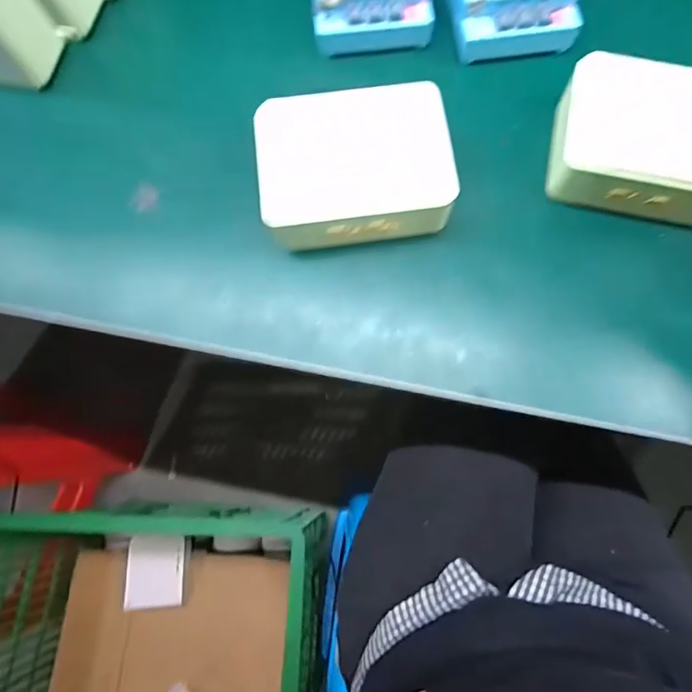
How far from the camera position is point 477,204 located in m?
0.376

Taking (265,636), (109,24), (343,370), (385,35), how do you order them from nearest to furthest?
(343,370) < (385,35) < (109,24) < (265,636)

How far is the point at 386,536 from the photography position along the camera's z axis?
472 millimetres

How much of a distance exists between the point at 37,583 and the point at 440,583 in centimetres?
71.9

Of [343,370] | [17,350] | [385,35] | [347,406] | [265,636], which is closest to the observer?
[343,370]

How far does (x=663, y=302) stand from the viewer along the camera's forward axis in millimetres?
389

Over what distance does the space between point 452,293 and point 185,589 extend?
29.27 inches

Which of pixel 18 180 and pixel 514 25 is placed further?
pixel 18 180

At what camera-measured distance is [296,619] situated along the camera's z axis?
61.3cm

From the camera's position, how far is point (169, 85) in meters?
0.457

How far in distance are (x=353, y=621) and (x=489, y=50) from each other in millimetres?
544

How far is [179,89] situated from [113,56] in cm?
6.5

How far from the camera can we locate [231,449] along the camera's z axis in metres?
1.075

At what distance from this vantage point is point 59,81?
43.7 cm

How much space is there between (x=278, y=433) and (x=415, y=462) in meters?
0.641

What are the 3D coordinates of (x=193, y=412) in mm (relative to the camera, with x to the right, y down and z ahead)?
(-340, 147, 1077)

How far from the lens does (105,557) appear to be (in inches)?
34.29

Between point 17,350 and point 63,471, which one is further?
point 17,350

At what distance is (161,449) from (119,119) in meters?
0.793

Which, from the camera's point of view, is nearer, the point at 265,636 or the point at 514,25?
the point at 514,25

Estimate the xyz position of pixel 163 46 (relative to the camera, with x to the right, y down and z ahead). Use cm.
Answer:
(-18.0, -29.8, 45.5)

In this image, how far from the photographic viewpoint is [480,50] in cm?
39.6

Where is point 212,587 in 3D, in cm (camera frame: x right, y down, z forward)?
(-22.8, 41.6, 84.8)
